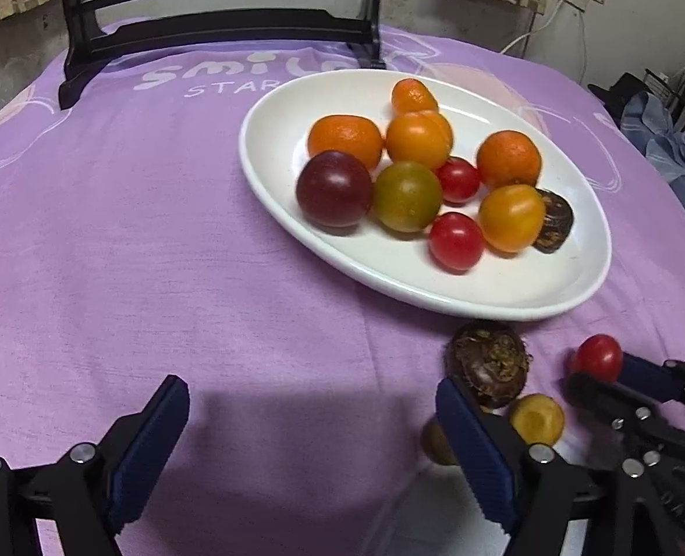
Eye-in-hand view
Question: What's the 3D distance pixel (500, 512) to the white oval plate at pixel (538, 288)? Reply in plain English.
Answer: approx 14.8 centimetres

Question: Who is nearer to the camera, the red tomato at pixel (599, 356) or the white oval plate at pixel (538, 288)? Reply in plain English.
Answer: The red tomato is in front.

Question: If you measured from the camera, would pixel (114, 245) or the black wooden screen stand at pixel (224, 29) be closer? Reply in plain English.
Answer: Pixel (114, 245), it seems.

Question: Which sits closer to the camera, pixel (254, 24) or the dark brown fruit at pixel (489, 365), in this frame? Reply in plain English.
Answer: Should be the dark brown fruit at pixel (489, 365).

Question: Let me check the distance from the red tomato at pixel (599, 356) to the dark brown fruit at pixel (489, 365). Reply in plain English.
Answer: roughly 6.6 centimetres

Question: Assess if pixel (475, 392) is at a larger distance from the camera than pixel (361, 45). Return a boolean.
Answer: False

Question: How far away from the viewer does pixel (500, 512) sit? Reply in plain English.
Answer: Roughly 6.4 centimetres from the viewpoint.

